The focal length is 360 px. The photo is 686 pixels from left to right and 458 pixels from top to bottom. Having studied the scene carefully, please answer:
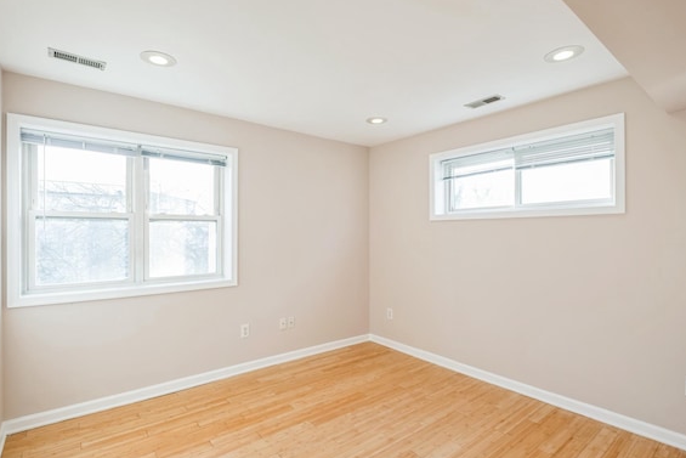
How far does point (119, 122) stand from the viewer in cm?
285

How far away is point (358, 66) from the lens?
240 centimetres

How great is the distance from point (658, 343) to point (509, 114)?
81.1 inches

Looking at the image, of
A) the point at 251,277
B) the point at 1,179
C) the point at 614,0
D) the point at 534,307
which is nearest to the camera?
the point at 614,0

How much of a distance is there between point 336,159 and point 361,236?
0.99m

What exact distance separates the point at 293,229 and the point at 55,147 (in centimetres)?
213

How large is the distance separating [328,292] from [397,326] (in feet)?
3.01

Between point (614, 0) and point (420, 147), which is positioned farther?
point (420, 147)

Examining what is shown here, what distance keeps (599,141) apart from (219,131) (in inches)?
125

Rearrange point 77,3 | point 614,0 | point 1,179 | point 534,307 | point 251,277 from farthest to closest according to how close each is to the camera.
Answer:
1. point 251,277
2. point 534,307
3. point 1,179
4. point 77,3
5. point 614,0

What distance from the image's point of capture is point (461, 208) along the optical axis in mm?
3765

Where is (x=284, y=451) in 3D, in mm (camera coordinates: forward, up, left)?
(2233, -1409, 371)

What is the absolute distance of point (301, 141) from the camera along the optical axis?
3.98m

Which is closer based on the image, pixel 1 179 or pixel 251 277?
pixel 1 179

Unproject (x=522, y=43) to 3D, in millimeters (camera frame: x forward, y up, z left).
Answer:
(2107, 1069, -1033)

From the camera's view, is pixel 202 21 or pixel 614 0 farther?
pixel 202 21

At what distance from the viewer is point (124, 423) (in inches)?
99.9

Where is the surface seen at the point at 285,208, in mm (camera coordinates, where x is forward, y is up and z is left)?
(3843, 219, 619)

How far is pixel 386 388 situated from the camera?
3.18 m

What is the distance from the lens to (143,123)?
2.97 m

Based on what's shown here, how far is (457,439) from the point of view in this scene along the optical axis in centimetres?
239

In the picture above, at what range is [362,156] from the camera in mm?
4543

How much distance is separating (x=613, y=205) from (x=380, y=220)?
2.36 metres
